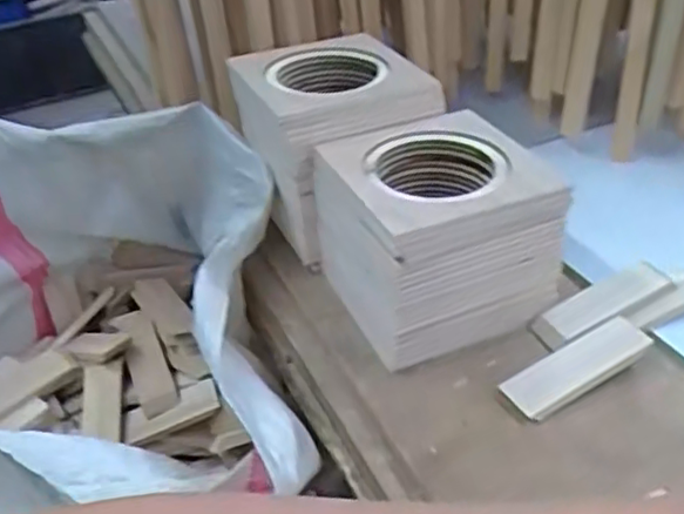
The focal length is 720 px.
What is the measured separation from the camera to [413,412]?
441mm

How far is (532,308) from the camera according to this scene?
486 mm

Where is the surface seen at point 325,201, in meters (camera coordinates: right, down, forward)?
(-0.011, -0.039, 0.505)

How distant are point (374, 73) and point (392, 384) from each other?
0.766 feet

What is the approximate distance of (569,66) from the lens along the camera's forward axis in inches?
25.49

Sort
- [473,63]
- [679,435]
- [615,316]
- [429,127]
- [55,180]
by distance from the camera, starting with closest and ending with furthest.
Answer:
[679,435] < [615,316] < [429,127] < [55,180] < [473,63]

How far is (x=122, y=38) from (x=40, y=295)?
0.759m

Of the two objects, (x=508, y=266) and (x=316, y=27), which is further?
(x=316, y=27)

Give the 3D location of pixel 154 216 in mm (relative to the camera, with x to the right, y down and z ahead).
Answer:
(-187, -40, 719)

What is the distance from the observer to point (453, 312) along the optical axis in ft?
1.497

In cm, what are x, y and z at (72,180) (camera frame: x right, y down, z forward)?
(-23.7, -6.8, 63.5)

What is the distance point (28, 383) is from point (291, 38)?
14.72 inches

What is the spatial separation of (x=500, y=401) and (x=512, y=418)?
13 mm

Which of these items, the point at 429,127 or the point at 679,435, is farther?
the point at 429,127

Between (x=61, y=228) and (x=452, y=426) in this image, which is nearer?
(x=452, y=426)

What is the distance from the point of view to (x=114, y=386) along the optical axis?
628mm

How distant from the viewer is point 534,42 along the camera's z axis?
69.0 cm

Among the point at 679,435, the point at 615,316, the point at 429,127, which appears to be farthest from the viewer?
the point at 429,127

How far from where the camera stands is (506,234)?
0.433 m

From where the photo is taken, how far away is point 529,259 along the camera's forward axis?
1.507ft

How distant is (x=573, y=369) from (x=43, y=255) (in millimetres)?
503

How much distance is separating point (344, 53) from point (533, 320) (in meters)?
0.271

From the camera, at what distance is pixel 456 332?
46.8 cm
